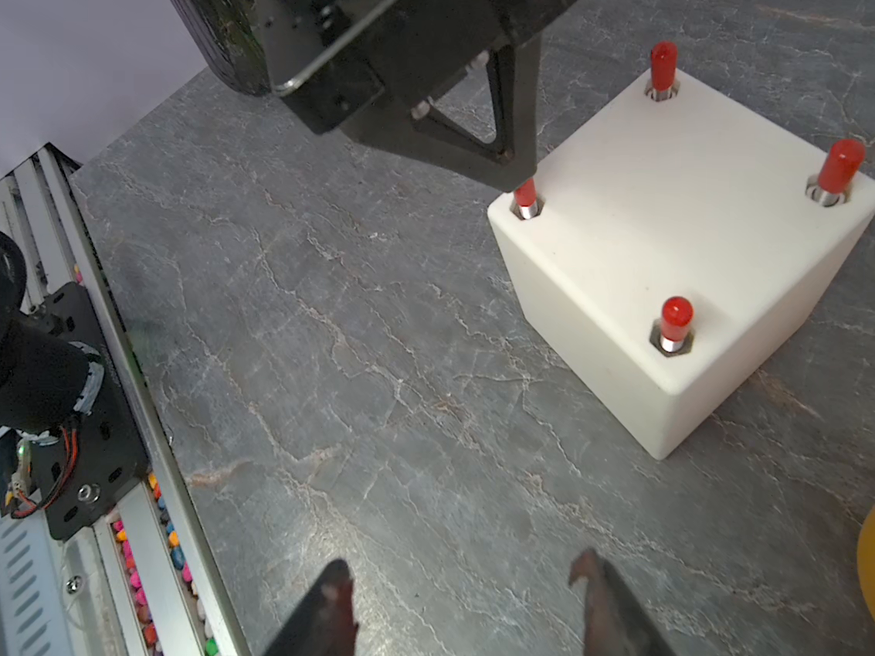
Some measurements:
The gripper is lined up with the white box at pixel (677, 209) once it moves 83 millimeters right and 26 millimeters up.
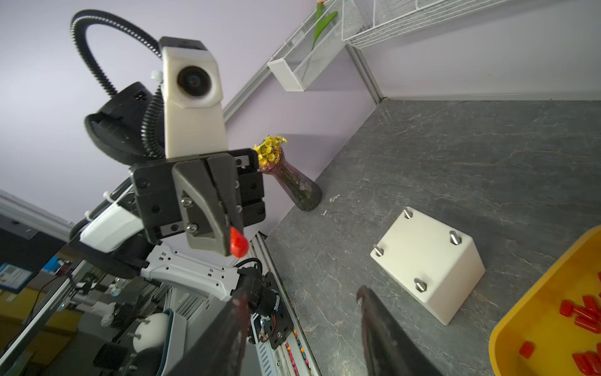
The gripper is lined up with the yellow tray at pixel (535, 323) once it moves 300 millimeters right and 186 millimeters down.
